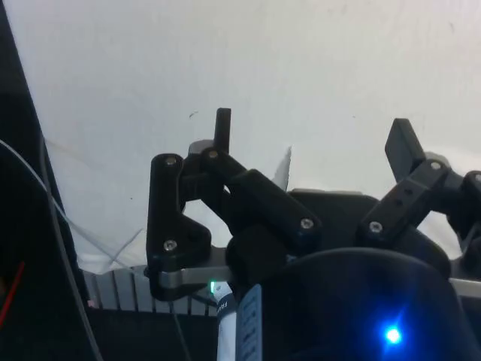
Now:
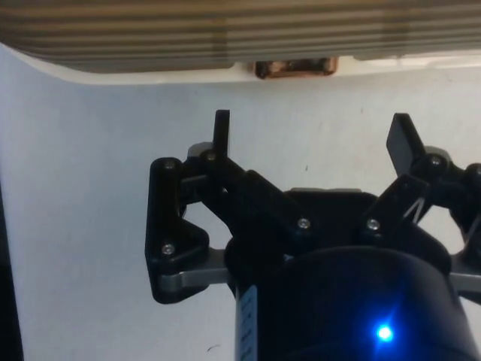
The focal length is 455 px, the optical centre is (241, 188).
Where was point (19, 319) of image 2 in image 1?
[31, 95]
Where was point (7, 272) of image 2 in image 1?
[13, 52]
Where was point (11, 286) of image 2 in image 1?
[19, 65]
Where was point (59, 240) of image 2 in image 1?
[51, 18]
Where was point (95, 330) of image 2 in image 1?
[95, 103]
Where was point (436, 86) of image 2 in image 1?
out of view
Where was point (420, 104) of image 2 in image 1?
out of view
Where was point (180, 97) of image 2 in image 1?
out of view
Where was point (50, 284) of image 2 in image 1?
[51, 61]
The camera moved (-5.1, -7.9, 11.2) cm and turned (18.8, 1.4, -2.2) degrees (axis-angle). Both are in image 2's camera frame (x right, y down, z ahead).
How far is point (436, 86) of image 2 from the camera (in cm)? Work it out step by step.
In image 1: out of view, so can't triangulate
Estimated depth: about 39.1 cm
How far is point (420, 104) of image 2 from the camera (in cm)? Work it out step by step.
In image 1: out of view, so can't triangulate
Estimated depth: about 39.9 cm
